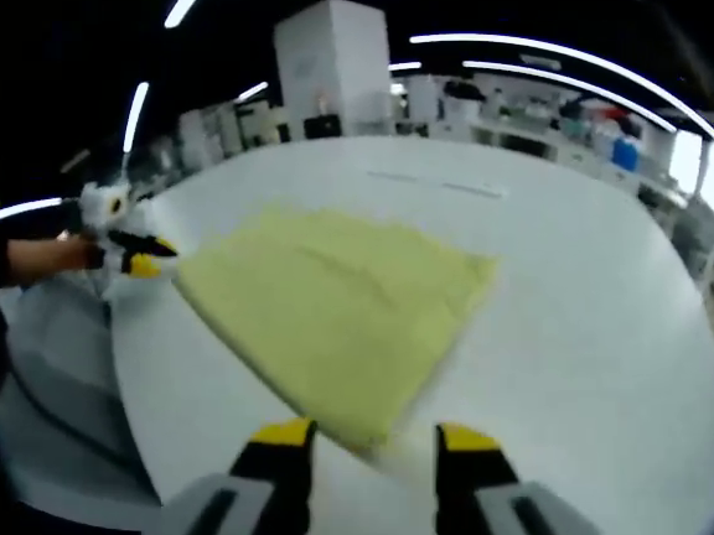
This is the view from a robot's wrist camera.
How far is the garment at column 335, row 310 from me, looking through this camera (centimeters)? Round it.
about 22cm

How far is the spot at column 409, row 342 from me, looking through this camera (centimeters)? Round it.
about 18cm

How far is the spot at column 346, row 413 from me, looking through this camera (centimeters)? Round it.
about 14cm

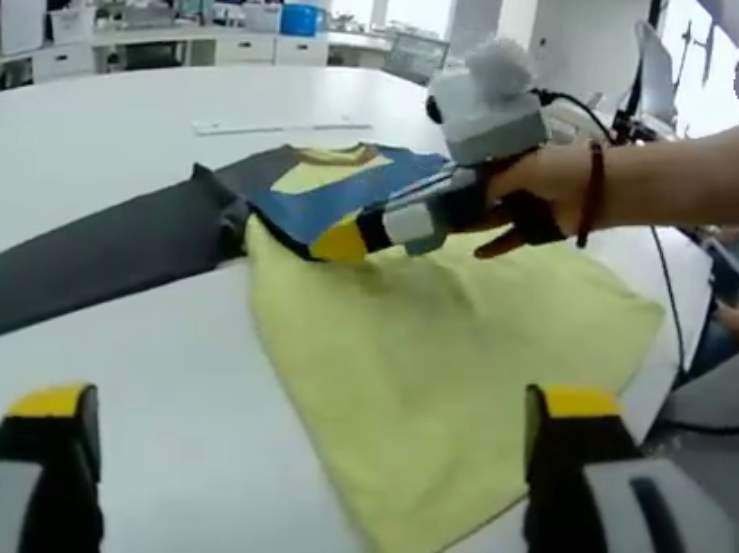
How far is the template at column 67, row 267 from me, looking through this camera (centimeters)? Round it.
about 22cm

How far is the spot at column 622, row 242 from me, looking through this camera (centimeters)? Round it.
about 46cm

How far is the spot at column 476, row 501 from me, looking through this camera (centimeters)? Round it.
about 17cm

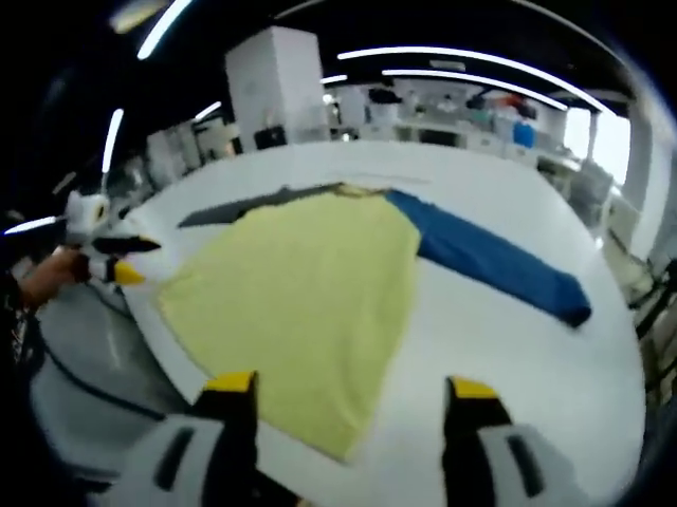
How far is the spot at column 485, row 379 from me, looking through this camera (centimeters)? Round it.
about 14cm

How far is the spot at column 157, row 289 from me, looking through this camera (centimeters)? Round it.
about 28cm

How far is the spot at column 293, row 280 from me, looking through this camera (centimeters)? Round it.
about 26cm

